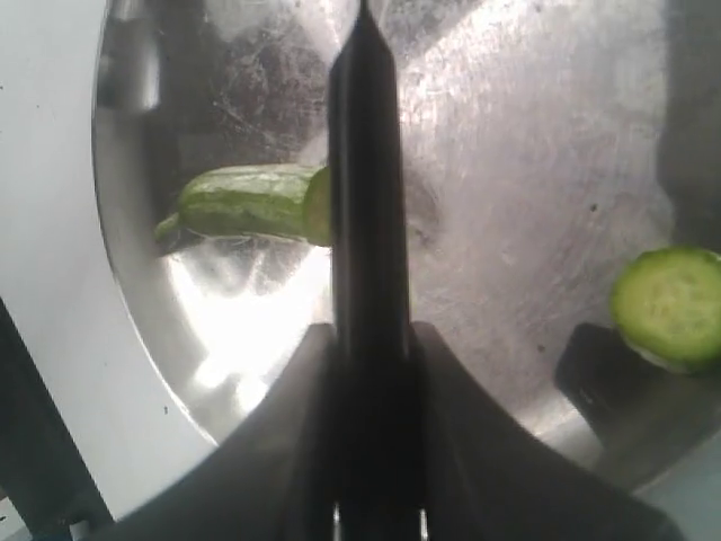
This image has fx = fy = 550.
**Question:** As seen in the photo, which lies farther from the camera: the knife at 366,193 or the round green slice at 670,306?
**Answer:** The round green slice.

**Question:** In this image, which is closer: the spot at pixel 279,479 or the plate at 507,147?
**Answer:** The spot at pixel 279,479.

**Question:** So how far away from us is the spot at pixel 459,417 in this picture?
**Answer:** 8.6 cm.

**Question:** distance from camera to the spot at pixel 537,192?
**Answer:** 16.4 cm.

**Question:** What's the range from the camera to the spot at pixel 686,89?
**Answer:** 14.2 cm.

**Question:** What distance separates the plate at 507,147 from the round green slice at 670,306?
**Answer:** 6.4 cm.

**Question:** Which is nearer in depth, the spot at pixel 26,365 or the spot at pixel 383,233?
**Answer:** The spot at pixel 383,233.

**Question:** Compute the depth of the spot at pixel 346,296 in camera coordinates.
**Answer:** 10.8 cm.

